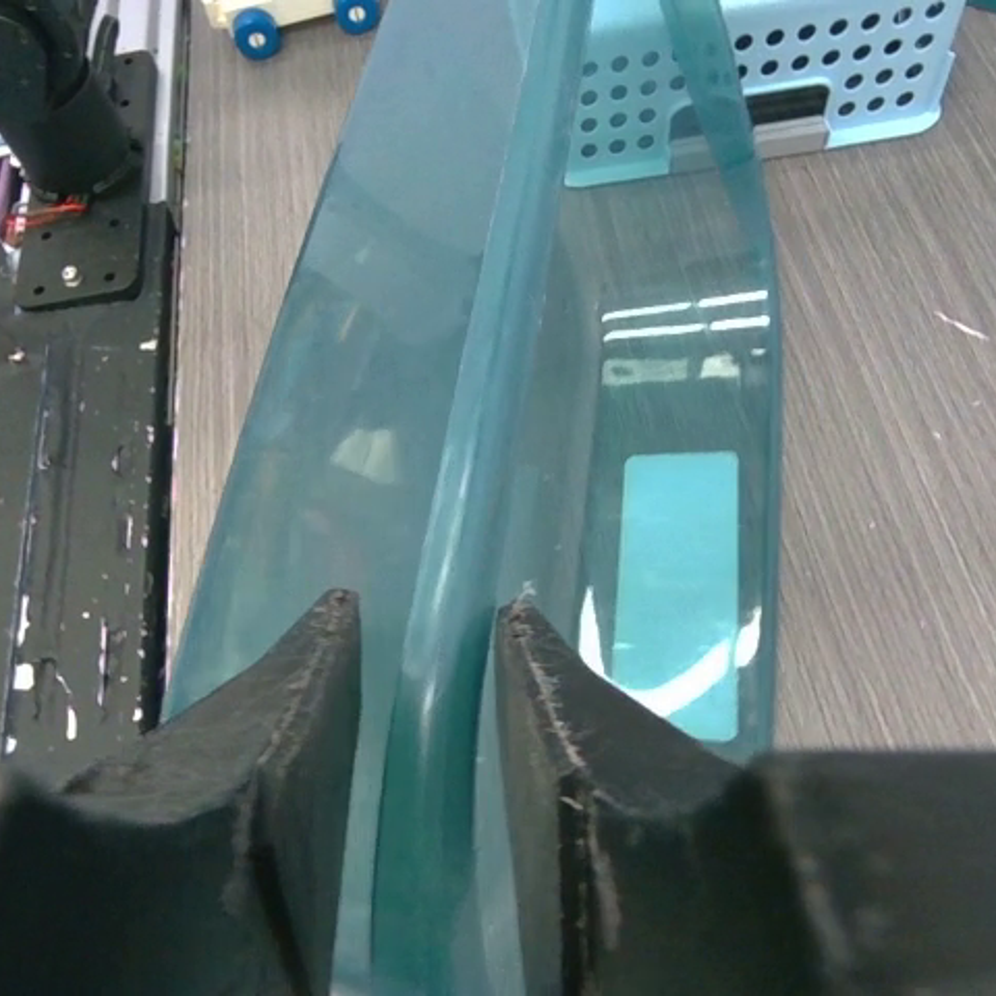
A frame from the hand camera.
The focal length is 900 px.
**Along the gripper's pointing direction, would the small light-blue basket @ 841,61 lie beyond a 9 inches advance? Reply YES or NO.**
YES

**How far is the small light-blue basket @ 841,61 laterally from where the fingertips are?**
right: 7.8 inches

